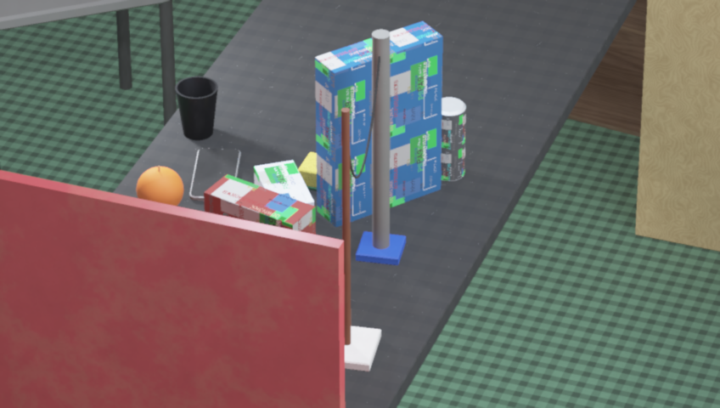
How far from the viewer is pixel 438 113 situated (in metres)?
5.280

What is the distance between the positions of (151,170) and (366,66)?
40.6cm

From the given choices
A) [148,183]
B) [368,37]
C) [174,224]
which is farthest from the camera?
[368,37]

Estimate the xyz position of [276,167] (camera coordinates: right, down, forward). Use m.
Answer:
(-0.133, -0.059, 5.273)

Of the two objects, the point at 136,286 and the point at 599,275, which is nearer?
the point at 136,286

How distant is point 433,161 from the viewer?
5324mm

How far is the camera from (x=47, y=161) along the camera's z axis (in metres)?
7.033

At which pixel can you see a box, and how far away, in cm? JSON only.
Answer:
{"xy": [406, 121], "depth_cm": 524.8}

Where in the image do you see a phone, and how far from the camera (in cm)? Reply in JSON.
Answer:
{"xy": [212, 169], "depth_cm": 540.1}

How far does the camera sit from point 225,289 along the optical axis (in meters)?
4.568

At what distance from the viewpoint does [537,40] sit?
5.757 meters

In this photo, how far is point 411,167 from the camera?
5304 mm

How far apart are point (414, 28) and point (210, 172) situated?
435 mm

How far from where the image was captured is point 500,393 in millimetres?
6348

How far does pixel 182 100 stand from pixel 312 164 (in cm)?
25.4

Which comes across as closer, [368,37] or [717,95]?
[368,37]

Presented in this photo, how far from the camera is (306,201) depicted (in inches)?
204.29

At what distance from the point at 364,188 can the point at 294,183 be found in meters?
0.117

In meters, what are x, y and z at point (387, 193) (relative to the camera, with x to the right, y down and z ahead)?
(0.043, -0.017, 5.143)
